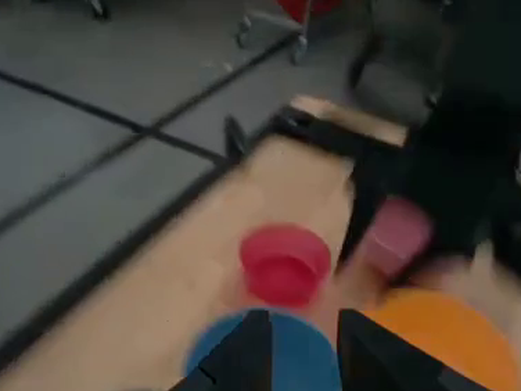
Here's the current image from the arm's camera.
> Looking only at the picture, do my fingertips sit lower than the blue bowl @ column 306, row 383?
no
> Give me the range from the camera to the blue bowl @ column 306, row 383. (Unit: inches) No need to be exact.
18 inches
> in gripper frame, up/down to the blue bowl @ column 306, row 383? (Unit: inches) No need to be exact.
down 9 inches
